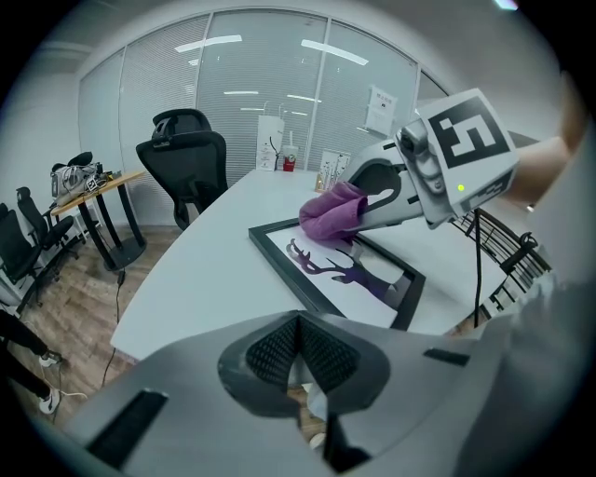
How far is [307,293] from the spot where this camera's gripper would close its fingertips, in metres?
0.013

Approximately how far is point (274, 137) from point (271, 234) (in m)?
0.675

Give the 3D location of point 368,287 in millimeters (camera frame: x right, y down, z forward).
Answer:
(76, 51, 138)

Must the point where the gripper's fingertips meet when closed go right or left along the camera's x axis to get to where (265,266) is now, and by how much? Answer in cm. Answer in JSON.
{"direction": "left", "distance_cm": 4.4}

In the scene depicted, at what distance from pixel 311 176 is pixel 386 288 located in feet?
2.276

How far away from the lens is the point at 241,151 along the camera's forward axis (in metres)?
1.143

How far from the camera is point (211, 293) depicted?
0.117 metres

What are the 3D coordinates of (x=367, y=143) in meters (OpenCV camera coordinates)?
(0.726, -1.016, 1.206)

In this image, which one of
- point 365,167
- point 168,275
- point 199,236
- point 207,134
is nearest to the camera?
point 168,275

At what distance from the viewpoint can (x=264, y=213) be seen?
0.877 ft

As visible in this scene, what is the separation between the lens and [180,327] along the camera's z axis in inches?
3.28

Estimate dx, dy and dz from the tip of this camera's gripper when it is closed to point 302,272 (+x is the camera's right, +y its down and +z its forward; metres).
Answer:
(-0.003, -0.020, 0.032)

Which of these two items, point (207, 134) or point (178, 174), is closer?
point (207, 134)

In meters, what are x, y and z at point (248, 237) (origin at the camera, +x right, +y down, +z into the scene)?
(-0.072, -0.005, 0.198)

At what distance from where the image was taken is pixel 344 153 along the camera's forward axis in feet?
1.347

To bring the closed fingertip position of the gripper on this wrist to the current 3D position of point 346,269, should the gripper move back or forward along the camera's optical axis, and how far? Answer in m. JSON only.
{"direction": "forward", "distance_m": 0.047}

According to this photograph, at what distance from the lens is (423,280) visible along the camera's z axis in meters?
0.148

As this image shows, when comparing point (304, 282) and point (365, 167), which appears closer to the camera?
point (304, 282)

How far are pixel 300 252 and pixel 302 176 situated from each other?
604mm

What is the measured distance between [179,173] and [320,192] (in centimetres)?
69.9

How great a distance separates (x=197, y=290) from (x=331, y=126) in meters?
1.550

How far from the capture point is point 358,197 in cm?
15.5

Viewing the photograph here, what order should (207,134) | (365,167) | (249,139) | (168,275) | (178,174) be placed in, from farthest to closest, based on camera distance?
(249,139)
(178,174)
(207,134)
(365,167)
(168,275)

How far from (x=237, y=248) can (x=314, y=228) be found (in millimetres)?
104

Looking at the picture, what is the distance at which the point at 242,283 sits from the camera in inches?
5.20

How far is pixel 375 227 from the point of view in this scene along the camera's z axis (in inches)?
6.14
